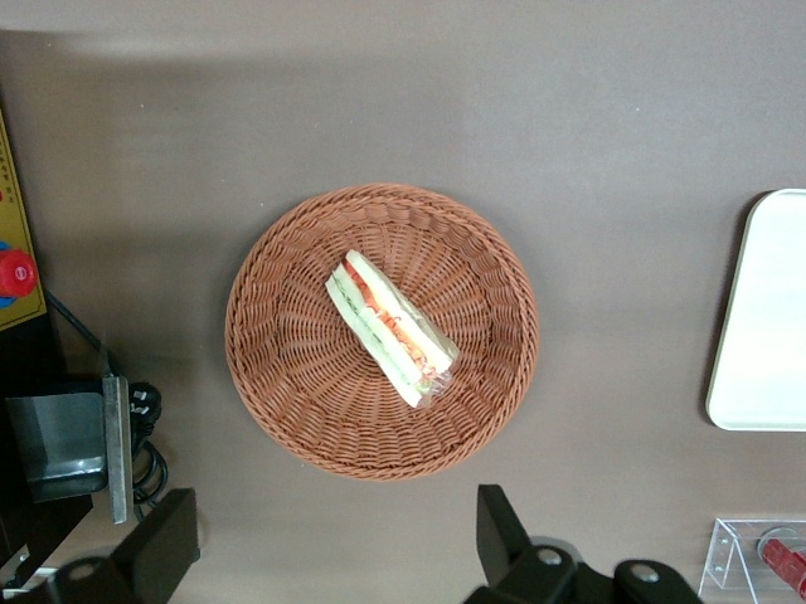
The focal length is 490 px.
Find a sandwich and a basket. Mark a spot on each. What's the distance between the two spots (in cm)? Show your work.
Sandwich: at (388, 327), depth ≈ 40.8 cm
Basket: at (290, 378), depth ≈ 50.4 cm
Gap across the image ≈ 11.9 cm
Depth gap = 50.4 - 40.8 = 9.6 cm
Straight-line distance = √(gap across the image² + depth gap²) = √(11.9² + 9.6²) = 15.3 cm
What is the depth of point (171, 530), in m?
0.12
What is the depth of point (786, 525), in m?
0.59
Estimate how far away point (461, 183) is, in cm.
47.0
